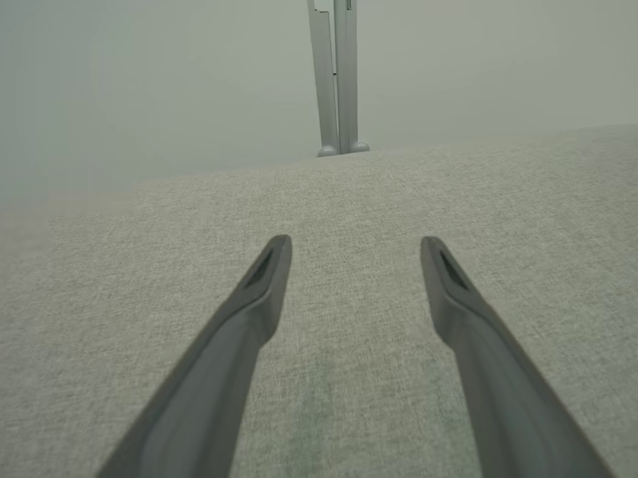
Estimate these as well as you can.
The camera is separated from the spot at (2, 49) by 0.464m.
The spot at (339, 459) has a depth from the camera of 0.113m.
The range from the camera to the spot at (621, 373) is 0.120m.
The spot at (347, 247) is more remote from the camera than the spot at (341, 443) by 0.079m.
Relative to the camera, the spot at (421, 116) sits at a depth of 0.634m.
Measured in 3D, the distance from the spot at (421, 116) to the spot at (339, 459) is 0.645m.
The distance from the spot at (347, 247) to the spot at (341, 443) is 0.104m.
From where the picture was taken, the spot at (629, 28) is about 0.582m away.
